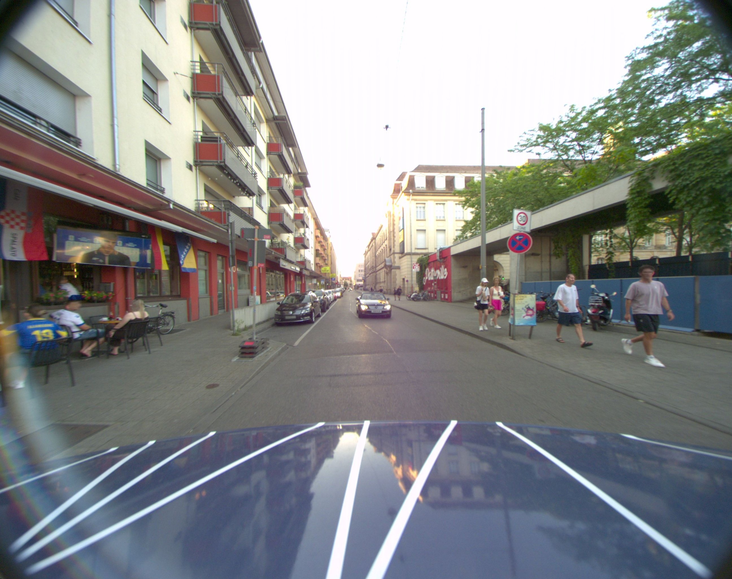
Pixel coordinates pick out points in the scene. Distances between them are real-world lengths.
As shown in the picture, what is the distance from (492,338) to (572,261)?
709 centimetres

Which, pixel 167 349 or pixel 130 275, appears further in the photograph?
pixel 130 275

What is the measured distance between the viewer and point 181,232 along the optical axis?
8.36 m

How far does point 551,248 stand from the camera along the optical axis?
565 inches

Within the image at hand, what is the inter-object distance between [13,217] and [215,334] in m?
5.14

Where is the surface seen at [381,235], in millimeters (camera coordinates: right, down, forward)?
(3785, -15621, 70346)

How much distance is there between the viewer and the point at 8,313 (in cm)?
574

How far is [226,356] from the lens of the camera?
643 cm

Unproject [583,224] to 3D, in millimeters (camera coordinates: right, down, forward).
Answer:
(9494, -2964, 11302)

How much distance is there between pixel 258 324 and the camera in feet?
37.4

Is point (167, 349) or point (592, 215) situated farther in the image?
point (592, 215)

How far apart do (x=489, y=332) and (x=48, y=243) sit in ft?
39.8

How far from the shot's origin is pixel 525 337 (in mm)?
7856

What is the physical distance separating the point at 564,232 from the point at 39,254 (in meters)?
17.3

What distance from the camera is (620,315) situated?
205 inches

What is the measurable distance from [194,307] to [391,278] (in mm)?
41172

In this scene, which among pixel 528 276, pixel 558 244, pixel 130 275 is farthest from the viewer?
pixel 528 276

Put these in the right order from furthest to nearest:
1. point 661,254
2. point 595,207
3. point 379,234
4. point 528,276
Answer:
point 379,234, point 661,254, point 528,276, point 595,207

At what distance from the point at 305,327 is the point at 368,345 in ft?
16.9

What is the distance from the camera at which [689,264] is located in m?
9.78

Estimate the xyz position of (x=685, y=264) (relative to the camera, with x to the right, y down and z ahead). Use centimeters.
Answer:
(1226, -108, 991)

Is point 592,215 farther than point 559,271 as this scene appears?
No

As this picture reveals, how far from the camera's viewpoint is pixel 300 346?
7.83 meters
